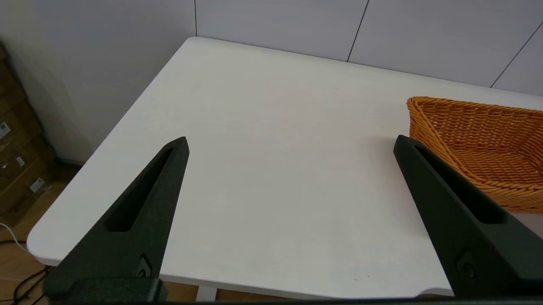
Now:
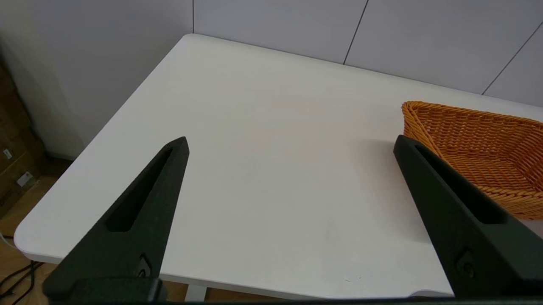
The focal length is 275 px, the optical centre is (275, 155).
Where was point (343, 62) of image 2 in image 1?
[347, 60]
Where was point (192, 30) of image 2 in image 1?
[195, 33]
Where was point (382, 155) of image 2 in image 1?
[386, 153]
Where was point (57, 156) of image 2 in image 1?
[68, 161]
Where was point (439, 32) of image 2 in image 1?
[443, 26]
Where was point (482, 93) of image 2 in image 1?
[491, 86]
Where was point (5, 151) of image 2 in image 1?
[18, 158]
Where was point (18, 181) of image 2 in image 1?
[31, 187]
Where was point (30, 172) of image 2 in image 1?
[42, 178]
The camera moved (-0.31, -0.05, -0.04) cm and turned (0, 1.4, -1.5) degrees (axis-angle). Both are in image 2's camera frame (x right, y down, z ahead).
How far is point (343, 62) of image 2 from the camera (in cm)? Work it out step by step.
Same point in image 1: (347, 60)
Lens distortion: small
Without the rotation = (347, 60) rotated by (0, -1.4, 1.5) degrees = (342, 62)
Shift in x = 342 - 343 = -1 px, too small to triangulate
Estimated depth ≈ 72.9 cm
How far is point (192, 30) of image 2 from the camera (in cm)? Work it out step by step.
Same point in image 1: (195, 33)
Lens distortion: small
Without the rotation = (195, 33) rotated by (0, -1.4, 1.5) degrees = (191, 30)
Shift in x = 191 - 192 = -1 px, too small to triangulate
Estimated depth ≈ 71.0 cm
